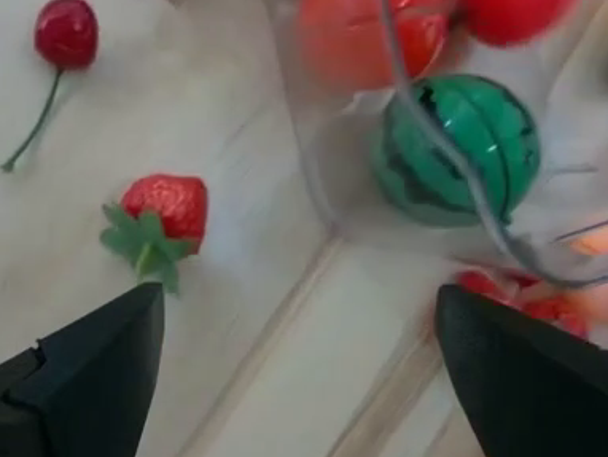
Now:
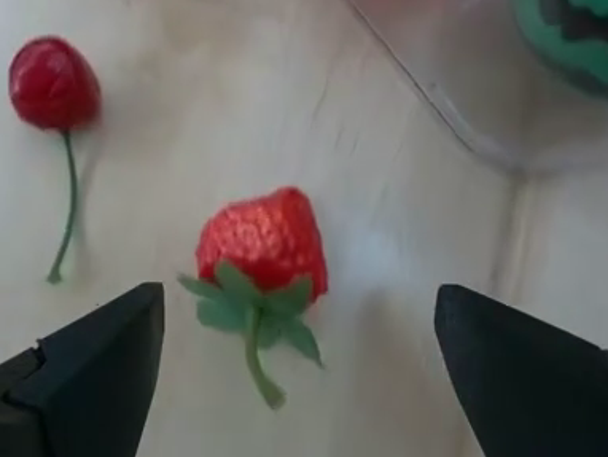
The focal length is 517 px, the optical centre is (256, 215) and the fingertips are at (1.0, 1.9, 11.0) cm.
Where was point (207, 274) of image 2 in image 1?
[133, 211]
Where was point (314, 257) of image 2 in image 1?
[200, 229]
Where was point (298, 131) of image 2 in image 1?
[216, 144]
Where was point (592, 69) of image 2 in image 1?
[392, 189]
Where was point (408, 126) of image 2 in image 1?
[284, 174]
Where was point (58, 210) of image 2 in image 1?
[27, 119]
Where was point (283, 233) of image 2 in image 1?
[189, 207]
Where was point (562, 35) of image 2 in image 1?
[387, 163]
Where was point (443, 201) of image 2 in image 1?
[284, 228]
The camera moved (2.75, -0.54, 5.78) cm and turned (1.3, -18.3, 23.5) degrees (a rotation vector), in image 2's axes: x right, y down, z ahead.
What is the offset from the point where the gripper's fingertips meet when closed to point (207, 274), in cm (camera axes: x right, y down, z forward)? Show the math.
Match in image 1: (133, 211)
Lens distortion: small
With the camera's turn undone = (133, 211) rotated by (-1.3, 18.3, -23.5) degrees = (307, 238)
Parallax in x = 307 - 207 = 100 px
Pixels from centre = 307 - 256 = 51 px
Depth = (focal length × move right - pixels from centre × move ahead) / parallax = (517 × 2.75 - 51 × 5.78) / 100 = (1421.75 - 294.78) / 100 = 1126.97 / 100 = 11.3 cm
Right of the camera = (x - centre x) × depth / focal length = (207 - 256) × 11.3 / 517 = -1.1 cm
Down from the camera = (y - centre y) × depth / focal length = (274 - 215) × 11.3 / 517 = 1.3 cm
From the fingertips = (right, down, depth) - fingertips = (-1.1, 1.3, 11.3) - (1.0, 1.9, 11.0) = (-2.1, -0.6, 0.3) cm
Would the fingertips close on that exact spot? maybe
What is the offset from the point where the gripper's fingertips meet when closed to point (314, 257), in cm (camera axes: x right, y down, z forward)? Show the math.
Match in image 1: (200, 229)
Lens distortion: small
With the camera's turn undone = (200, 229) rotated by (-1.3, 18.3, -23.5) degrees = (375, 228)
Parallax in x = 375 - 314 = 61 px
Pixels from centre = 375 - 256 = 119 px
Depth = (focal length × move right - pixels from centre × move ahead) / parallax = (517 × 2.75 - 119 × 5.78) / 61 = (1421.75 - 687.82) / 61 = 733.93 / 61 = 12.0 cm
Right of the camera = (x - centre x) × depth / focal length = (314 - 256) × 12.0 / 517 = 1.3 cm
Down from the camera = (y - centre y) × depth / focal length = (257 - 215) × 12.0 / 517 = 1.0 cm
From the fingertips = (right, down, depth) - fingertips = (1.3, 1.0, 12.0) - (1.0, 1.9, 11.0) = (0.3, -0.9, 1.0) cm
Would the fingertips close on that exact spot? maybe
